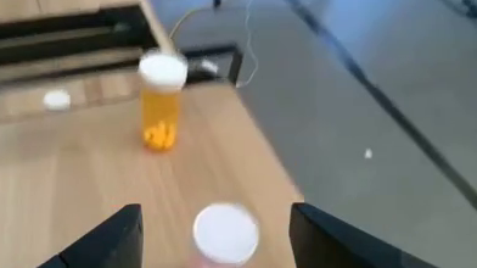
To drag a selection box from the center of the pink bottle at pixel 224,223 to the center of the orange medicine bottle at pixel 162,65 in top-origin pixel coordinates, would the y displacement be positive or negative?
Negative.

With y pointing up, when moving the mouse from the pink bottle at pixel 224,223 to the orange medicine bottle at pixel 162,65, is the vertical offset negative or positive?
Positive.

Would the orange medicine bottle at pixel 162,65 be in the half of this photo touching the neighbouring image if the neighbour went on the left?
Yes.

